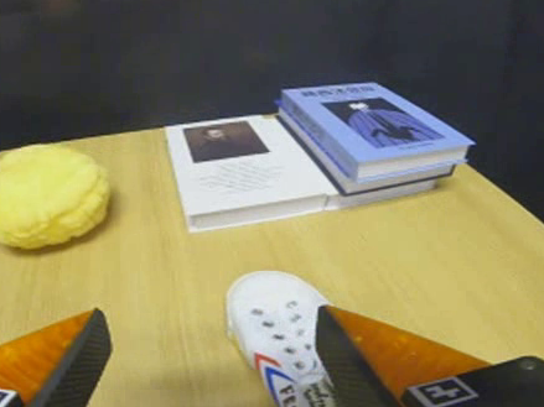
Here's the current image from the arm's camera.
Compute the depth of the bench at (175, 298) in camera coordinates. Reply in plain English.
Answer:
Maybe 14.0in.
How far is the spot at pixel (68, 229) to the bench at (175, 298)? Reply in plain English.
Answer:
Close to 5.4in.
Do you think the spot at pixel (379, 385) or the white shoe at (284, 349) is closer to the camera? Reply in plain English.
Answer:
I'd say the spot at pixel (379, 385).
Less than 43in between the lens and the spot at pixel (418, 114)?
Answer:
yes
